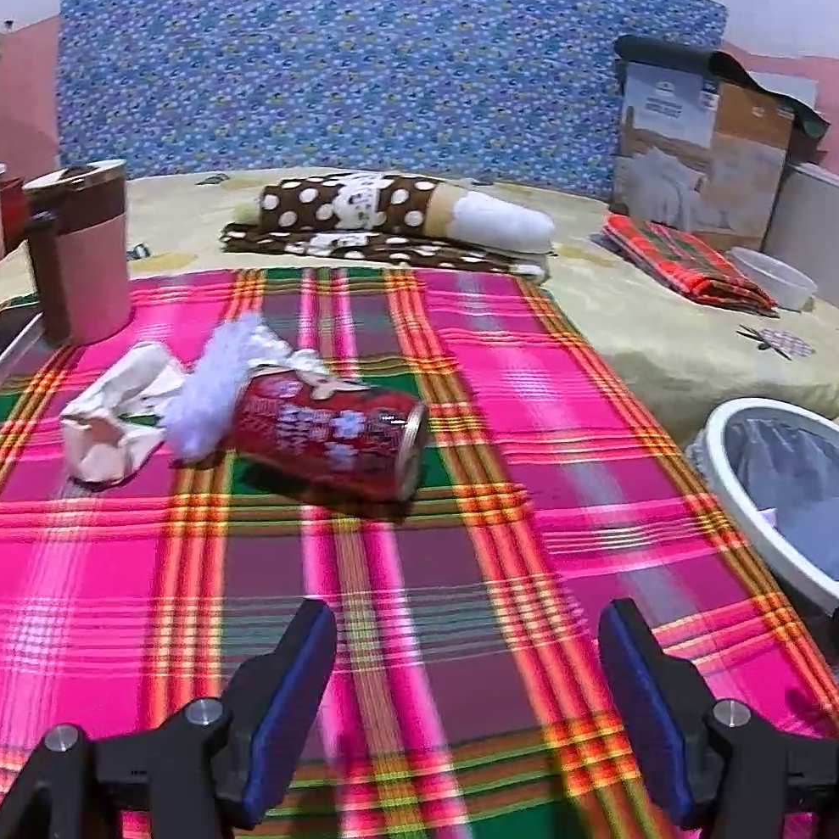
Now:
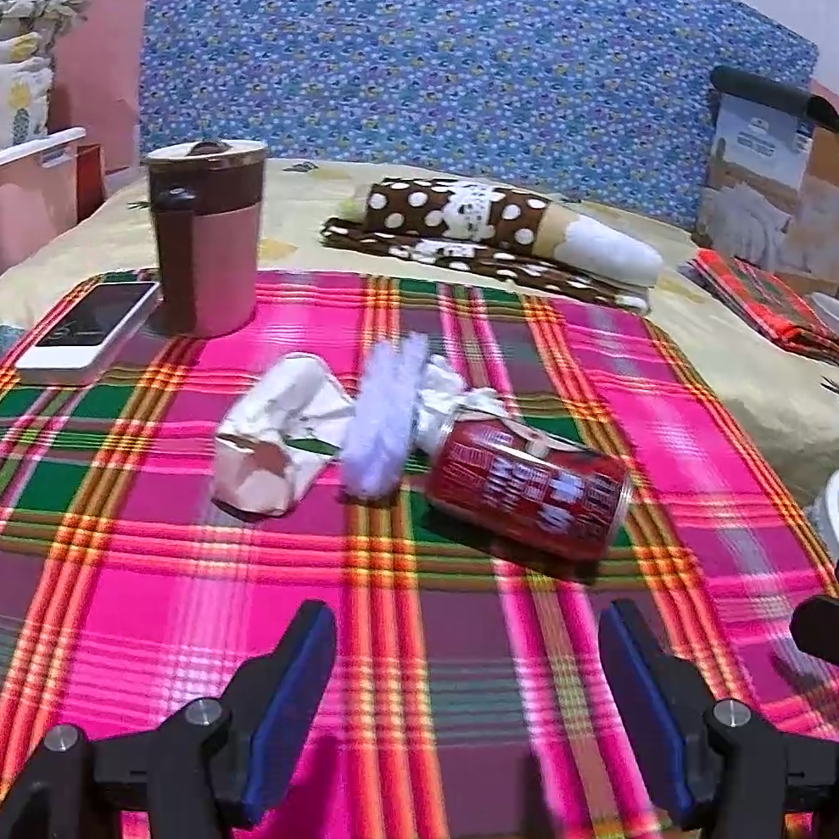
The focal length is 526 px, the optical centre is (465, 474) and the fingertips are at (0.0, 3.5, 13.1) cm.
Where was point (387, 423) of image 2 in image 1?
[203, 391]
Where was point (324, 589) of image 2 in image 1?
[146, 541]
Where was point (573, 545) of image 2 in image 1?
[369, 482]
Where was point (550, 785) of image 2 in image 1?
[330, 716]
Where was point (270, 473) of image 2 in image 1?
[106, 445]
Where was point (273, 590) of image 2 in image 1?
[106, 546]
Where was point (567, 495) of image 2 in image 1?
[349, 431]
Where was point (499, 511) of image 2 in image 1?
[292, 455]
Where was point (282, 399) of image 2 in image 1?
[117, 381]
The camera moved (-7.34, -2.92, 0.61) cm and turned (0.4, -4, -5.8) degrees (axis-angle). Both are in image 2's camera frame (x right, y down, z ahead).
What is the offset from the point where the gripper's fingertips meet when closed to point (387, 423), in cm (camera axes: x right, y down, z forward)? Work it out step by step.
In image 1: (203, 391)
Lens distortion: too large to triangulate
Estimated depth ≈ 24.8 cm
Right of the camera = (x - centre x) · depth / focal length = (387 - 465) · 24.8 / 526 = -3.7 cm
Down from the camera = (y - centre y) · depth / focal length = (423 - 474) · 24.8 / 526 = -2.4 cm
From the fingertips = (right, down, depth) - fingertips = (-3.7, -2.4, 24.8) - (0.0, 3.5, 13.1) = (-3.7, -5.9, 11.7) cm
Would the fingertips close on that exact spot? no
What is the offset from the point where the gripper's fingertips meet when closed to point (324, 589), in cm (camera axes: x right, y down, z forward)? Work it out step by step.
In image 1: (146, 541)
Lens distortion: too large to triangulate
Estimated depth ≈ 20.6 cm
Right of the camera ≈ -5.8 cm
Down from the camera ≈ 4.7 cm
From the fingertips = (right, down, depth) - fingertips = (-5.8, 4.7, 20.6) - (0.0, 3.5, 13.1) = (-5.8, 1.2, 7.5) cm
Would the fingertips close on that exact spot? no
